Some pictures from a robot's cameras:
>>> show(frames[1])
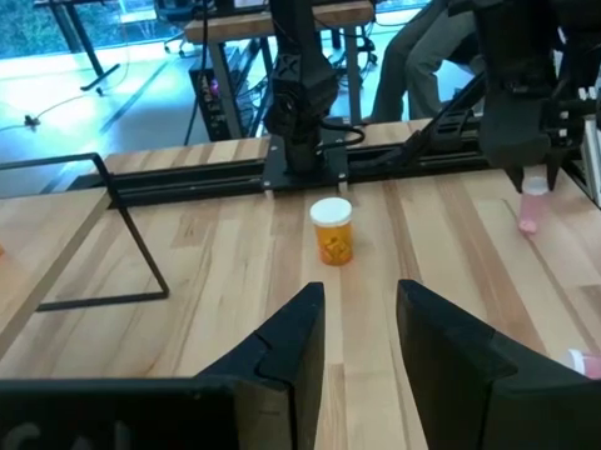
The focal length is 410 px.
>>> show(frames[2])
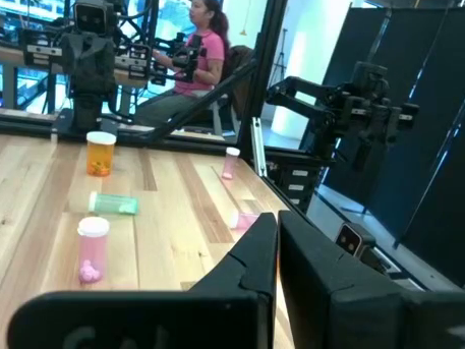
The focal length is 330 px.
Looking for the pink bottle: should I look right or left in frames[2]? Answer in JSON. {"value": "left"}
